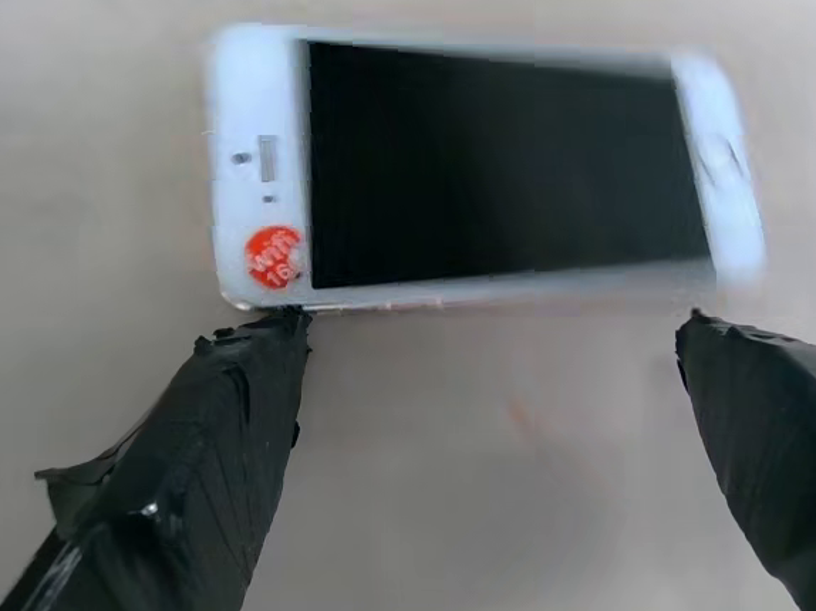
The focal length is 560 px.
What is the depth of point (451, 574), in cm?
9.3
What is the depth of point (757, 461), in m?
0.076
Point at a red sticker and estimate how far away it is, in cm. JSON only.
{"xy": [270, 250], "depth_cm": 9.8}
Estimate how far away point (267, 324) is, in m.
0.095
